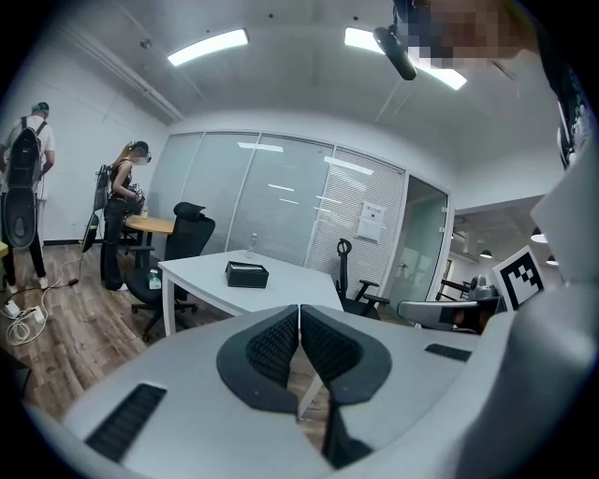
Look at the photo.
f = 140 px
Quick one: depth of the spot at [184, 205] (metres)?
1.038 metres
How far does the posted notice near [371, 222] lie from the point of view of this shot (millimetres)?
1706 millimetres
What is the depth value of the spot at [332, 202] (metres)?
1.738 metres
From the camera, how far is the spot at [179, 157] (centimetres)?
190.4 centimetres
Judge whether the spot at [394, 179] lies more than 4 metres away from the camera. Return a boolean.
False
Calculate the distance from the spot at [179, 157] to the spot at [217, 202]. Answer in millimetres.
1396 millimetres
